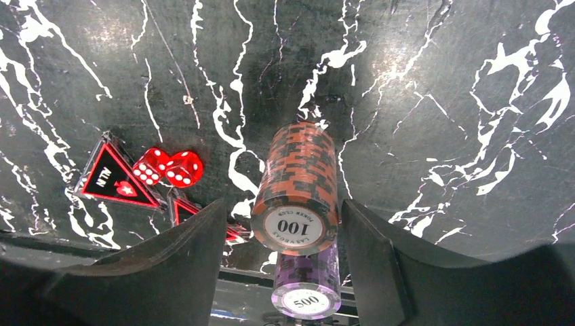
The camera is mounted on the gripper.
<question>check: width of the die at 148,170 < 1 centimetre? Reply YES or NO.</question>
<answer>NO</answer>
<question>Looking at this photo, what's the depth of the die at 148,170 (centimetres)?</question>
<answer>18.6 centimetres</answer>
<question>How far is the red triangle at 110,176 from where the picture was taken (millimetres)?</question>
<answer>206 millimetres</answer>
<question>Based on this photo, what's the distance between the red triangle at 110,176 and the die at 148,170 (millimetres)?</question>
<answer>43 millimetres</answer>
